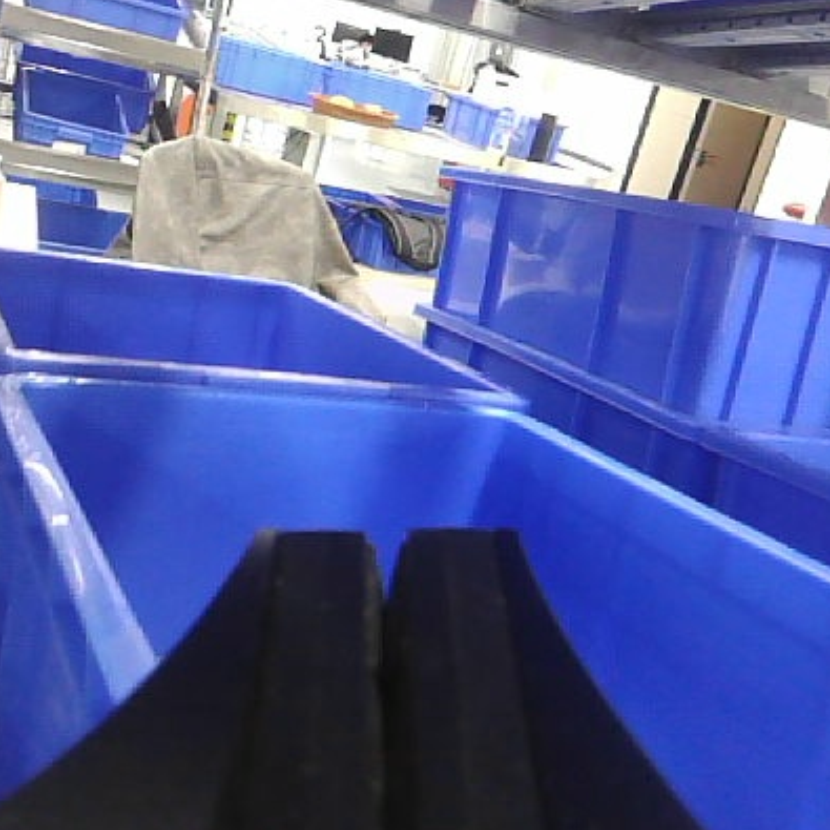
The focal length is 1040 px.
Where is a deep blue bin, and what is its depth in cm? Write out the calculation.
Pixel: (755, 324)
Edges: (701, 416), (738, 214)
Size in the image = √((738 - 701)² + (416 - 214)²) = 205 px
True size ≈ 14.6 cm
Depth = focal length × true size / size in the image = 1040 × 14.6 / 205 = 74.1 cm
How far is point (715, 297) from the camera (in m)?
0.737
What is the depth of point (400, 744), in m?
0.084
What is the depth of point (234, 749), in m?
0.082
